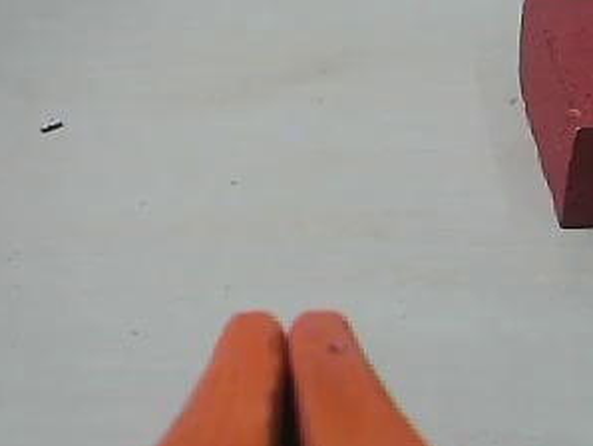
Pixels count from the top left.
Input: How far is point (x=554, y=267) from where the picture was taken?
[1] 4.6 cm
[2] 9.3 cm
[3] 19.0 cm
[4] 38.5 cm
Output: 4
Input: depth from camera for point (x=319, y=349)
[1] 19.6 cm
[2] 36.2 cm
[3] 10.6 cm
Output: 3
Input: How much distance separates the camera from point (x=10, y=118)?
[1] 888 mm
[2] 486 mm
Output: 2
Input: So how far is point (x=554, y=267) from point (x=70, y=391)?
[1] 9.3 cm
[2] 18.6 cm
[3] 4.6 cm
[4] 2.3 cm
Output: 2
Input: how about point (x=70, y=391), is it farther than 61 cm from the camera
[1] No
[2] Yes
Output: 1
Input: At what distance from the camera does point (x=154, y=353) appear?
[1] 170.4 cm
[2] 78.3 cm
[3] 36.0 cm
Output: 3
